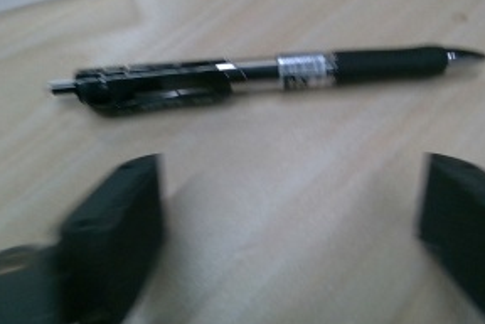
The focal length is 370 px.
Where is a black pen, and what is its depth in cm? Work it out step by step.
Pixel: (152, 86)
Edge pixels: (55, 94), (466, 65)
Size in the image = sqrt((466 - 55)^2 + (94 - 65)^2) = 412 px
Physical size ≈ 14.3 cm
Distance = focal length * physical size / size in the image = 370 * 14.3 / 412 = 12.8 cm
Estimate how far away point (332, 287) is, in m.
0.10
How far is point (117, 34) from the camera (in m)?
0.14
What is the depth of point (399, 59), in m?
0.12
